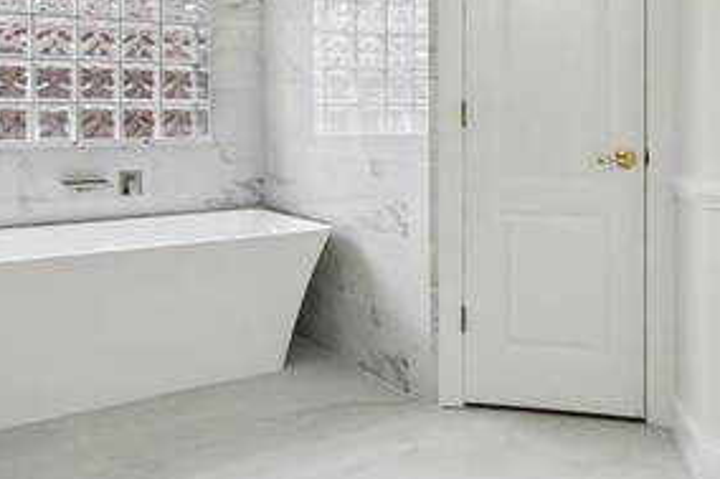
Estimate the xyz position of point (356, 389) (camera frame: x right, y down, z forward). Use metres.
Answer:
(-0.02, 0.58, 3.36)

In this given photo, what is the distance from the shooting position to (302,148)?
3.83 meters

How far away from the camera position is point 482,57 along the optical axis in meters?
2.90

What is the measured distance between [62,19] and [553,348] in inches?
99.6

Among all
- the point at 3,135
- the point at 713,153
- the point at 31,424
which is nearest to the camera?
the point at 713,153

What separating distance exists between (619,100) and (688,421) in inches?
41.8

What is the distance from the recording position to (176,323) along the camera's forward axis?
3.16 m

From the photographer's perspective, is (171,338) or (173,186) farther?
(173,186)

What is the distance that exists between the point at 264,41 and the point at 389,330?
1654mm

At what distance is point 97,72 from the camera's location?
3647 mm

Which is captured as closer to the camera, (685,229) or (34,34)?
(685,229)

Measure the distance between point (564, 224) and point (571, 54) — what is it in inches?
23.9

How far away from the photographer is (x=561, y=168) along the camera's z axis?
9.54 ft

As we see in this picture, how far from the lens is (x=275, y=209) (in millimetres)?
4107

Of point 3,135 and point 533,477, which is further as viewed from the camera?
point 3,135

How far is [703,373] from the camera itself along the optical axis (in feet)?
8.36

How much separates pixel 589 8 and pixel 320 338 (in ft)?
6.37

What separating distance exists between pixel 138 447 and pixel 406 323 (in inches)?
44.4

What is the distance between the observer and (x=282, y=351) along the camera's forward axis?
352 cm

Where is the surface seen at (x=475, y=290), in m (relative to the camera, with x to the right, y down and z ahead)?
(0.42, 0.17, 3.07)

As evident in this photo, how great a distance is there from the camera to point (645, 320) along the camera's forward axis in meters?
2.92

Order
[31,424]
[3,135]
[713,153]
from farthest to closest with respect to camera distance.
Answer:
[3,135] → [31,424] → [713,153]

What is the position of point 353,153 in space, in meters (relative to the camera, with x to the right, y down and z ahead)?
(-0.03, -0.39, 3.51)
